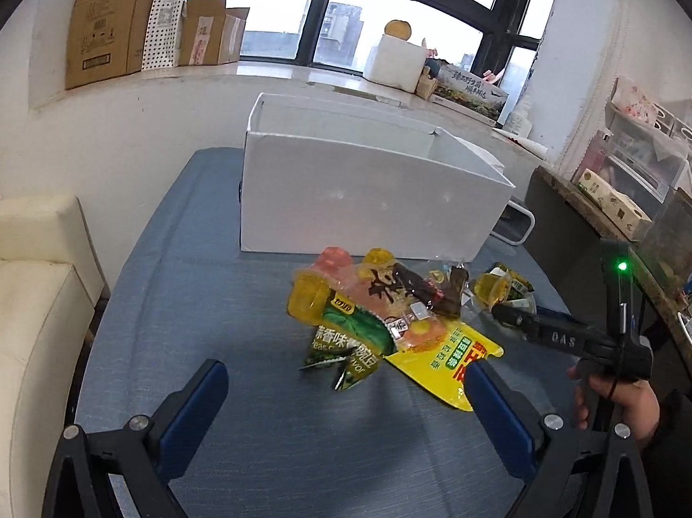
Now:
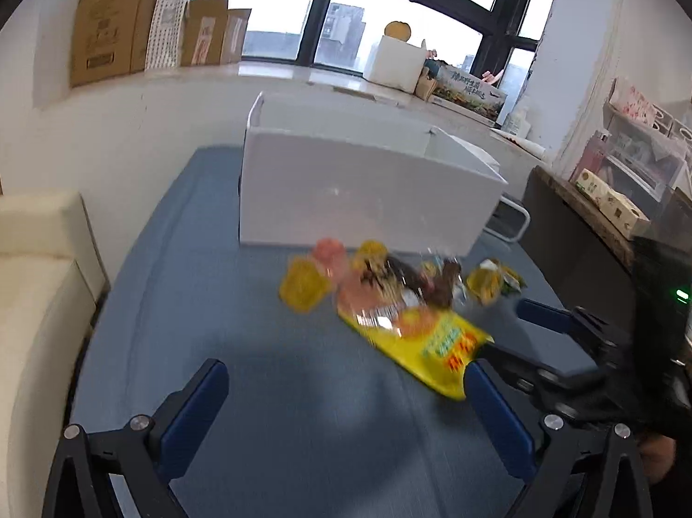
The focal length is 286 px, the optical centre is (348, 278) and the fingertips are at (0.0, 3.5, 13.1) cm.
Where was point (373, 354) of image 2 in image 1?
[381, 366]
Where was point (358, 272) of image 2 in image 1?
[366, 282]
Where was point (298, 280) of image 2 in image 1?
[304, 291]
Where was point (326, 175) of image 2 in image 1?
[329, 180]
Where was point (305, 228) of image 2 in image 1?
[309, 235]
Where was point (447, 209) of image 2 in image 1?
[454, 214]
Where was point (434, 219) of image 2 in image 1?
[442, 224]
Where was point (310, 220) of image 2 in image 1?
[313, 226]
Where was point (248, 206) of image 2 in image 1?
[250, 213]
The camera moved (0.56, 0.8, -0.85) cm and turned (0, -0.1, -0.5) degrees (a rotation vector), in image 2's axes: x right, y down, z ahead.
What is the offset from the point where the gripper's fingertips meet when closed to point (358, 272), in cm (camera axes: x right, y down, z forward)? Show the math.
Same point in image 1: (366, 282)
Lens distortion: small
Corrected for the turn = (366, 282) rotated by (0, 0.1, 0.5) degrees = (366, 282)
Shift in y = 282 - 272 = 10 px
Pixels from centre = 282 - 278 = 4 px
Depth = (focal length * move down - pixels from centre * move ahead) / shift = (286 * 0.8 - 4 * (-0.85)) / 10 = (228.8 - (-3.4)) / 10 = 232.2 / 10 = 23.2 cm
Right of the camera = (x - centre x) * depth / focal length = (358 - 348) * 23.2 / 286 = 0.8 cm
Down from the camera = (y - centre y) * depth / focal length = (272 - 278) * 23.2 / 286 = -0.5 cm
Offset = (right, down, depth) - fingertips = (0.8, -0.5, 23.2) - (0.0, 3.5, 13.1) = (0.8, -4.0, 10.1) cm
Is that point where the fingertips would close? no
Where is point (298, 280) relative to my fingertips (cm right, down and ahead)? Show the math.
Same point in image 1: (304, 291)
Lens distortion: small
Corrected for the turn = (304, 291) rotated by (0, 0.1, 0.5) degrees = (304, 291)
Shift in y = 291 - 280 = 11 px
Pixels from centre = 291 - 278 = 13 px
Depth = (focal length * move down - pixels from centre * move ahead) / shift = (286 * 0.8 - 13 * (-0.85)) / 11 = (228.8 - (-11.05)) / 11 = 239.85 / 11 = 21.8 cm
Right of the camera = (x - centre x) * depth / focal length = (298 - 348) * 21.8 / 286 = -3.8 cm
Down from the camera = (y - centre y) * depth / focal length = (280 - 278) * 21.8 / 286 = 0.2 cm
Offset = (right, down, depth) - fingertips = (-3.8, 0.2, 21.8) - (0.0, 3.5, 13.1) = (-3.8, -3.3, 8.7) cm
Is that point where the fingertips would close? no
